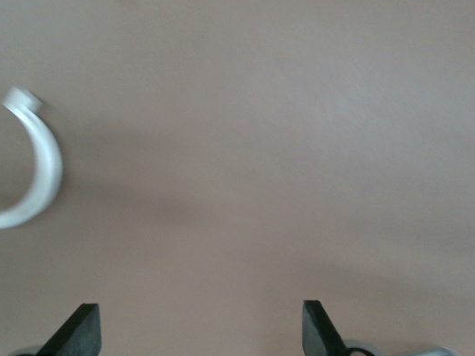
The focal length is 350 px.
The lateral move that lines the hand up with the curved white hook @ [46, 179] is 209mm left.
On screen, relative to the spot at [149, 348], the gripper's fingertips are higher.
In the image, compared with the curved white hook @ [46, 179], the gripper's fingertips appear lower.
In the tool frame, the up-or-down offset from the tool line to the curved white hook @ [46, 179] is 39mm up.
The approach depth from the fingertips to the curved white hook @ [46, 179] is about 259mm.
